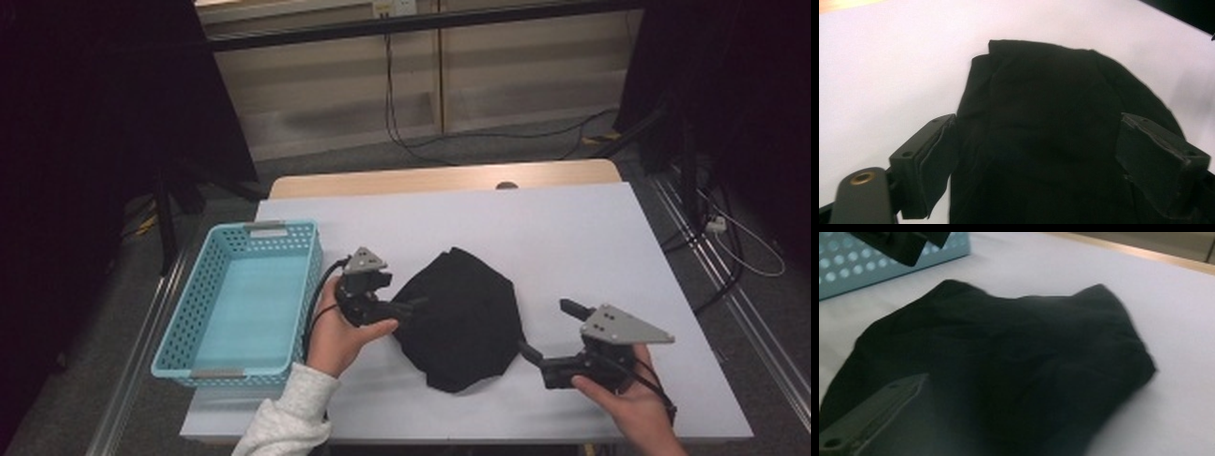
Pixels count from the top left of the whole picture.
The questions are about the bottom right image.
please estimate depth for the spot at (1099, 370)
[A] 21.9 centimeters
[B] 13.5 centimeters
[A] 21.9 centimeters
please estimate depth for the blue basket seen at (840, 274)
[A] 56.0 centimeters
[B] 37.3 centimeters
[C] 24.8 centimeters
[B] 37.3 centimeters
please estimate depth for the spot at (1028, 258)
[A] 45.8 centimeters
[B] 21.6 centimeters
[A] 45.8 centimeters
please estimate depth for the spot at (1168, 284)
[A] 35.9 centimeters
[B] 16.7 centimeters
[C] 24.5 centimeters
[A] 35.9 centimeters
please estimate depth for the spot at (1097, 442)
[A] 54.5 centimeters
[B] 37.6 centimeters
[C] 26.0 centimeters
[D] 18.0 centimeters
[D] 18.0 centimeters
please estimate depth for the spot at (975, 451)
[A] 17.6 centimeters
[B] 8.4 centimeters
[A] 17.6 centimeters
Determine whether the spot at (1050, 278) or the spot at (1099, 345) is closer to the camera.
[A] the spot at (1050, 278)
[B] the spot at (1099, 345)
[B] the spot at (1099, 345)
